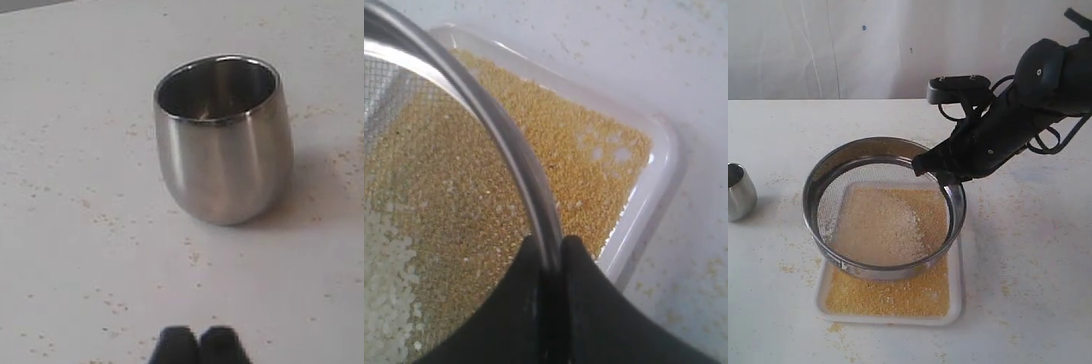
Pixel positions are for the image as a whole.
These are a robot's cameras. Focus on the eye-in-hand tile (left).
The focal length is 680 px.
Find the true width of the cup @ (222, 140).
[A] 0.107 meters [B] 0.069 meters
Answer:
B
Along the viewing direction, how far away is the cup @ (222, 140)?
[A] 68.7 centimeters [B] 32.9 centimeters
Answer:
B
